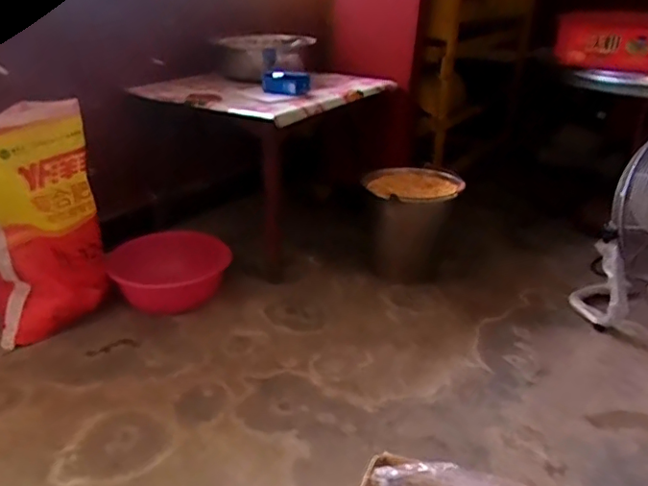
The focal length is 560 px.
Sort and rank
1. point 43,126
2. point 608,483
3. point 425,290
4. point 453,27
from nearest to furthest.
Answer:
point 608,483, point 43,126, point 425,290, point 453,27

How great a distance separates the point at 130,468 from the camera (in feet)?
3.527

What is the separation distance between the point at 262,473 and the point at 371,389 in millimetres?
339

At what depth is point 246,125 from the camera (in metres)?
1.657

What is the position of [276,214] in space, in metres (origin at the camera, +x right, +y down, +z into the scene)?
(-0.155, -0.093, 1.839)

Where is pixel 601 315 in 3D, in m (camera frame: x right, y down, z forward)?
(0.783, 0.205, 1.626)

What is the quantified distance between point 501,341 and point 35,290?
49.73 inches

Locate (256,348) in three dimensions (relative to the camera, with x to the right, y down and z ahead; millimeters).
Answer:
(-179, 279, 1480)

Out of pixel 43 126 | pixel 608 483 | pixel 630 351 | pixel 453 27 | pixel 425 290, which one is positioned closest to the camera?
pixel 608 483

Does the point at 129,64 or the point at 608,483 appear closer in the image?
the point at 608,483

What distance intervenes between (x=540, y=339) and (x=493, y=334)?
119 mm

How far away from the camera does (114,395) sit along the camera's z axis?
128.1cm

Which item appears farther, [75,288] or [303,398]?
[75,288]

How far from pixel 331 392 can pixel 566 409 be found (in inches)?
21.14

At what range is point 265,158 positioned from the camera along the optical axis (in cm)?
171.8

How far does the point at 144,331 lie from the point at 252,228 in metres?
0.548

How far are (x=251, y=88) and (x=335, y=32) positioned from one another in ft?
2.023

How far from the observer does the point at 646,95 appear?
1.880 meters

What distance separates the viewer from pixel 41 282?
56.83 inches

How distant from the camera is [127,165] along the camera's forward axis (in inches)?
80.35

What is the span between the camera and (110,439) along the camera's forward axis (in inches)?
45.30

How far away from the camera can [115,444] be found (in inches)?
44.89

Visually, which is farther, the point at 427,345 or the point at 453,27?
the point at 453,27
